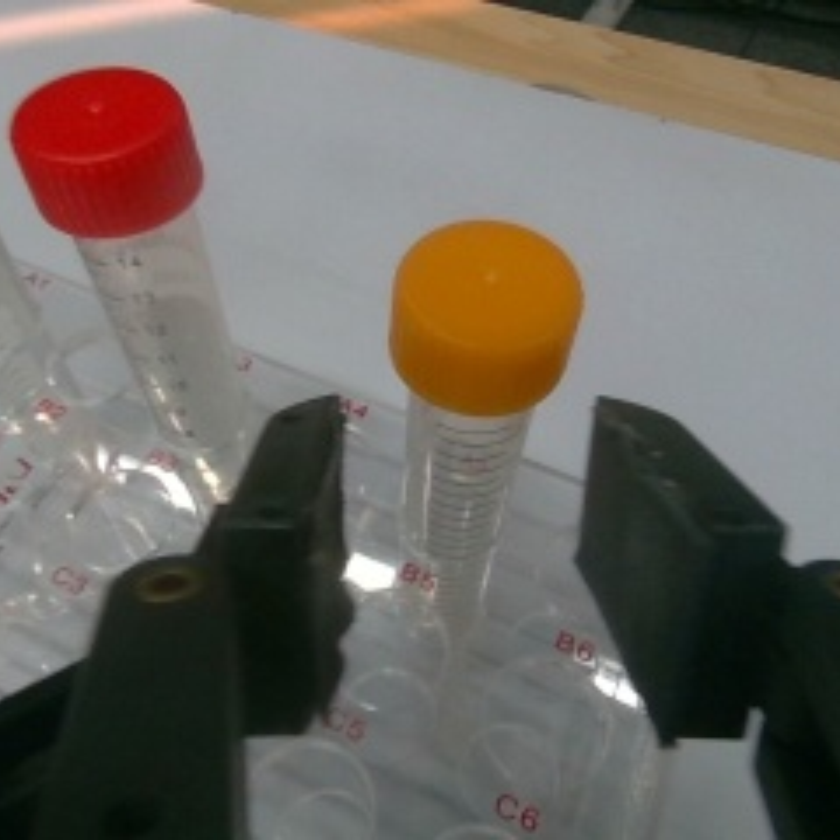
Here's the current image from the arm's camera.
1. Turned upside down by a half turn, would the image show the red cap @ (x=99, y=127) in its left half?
no
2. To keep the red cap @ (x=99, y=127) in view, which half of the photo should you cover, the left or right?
right
